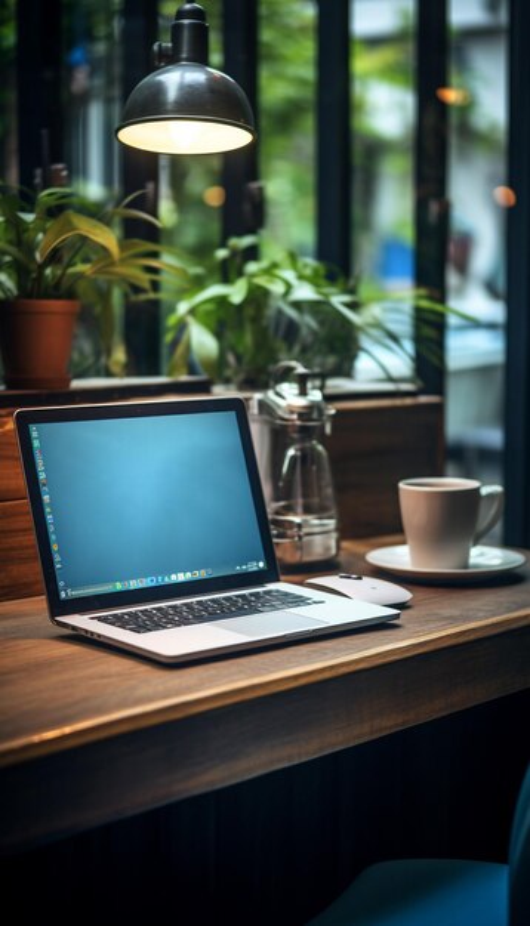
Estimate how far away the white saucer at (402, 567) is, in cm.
197.7
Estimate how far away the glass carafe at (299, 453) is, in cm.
206.1
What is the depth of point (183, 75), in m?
1.820
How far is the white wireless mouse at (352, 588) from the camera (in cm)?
175.9
